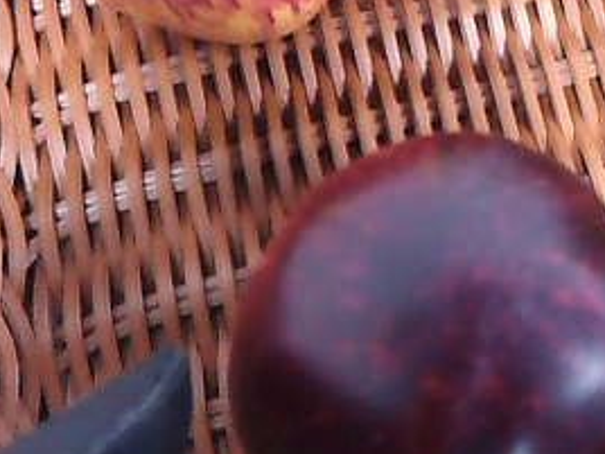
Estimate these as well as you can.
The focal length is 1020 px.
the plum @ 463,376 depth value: 11.6 cm
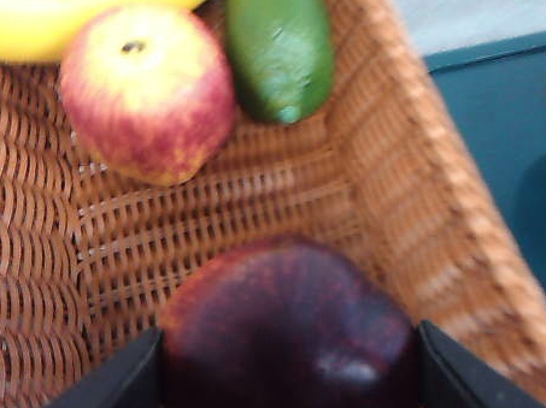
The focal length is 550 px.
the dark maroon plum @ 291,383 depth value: 10.0 cm
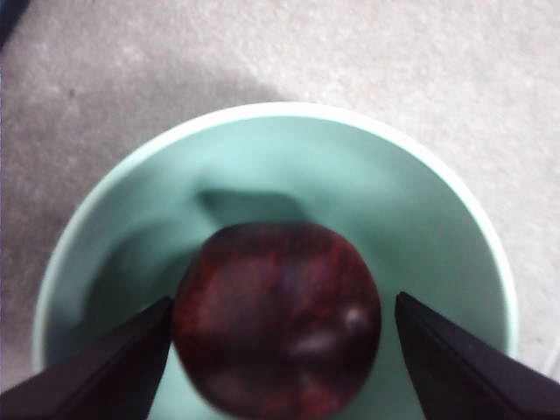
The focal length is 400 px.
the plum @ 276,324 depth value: 9.4 cm
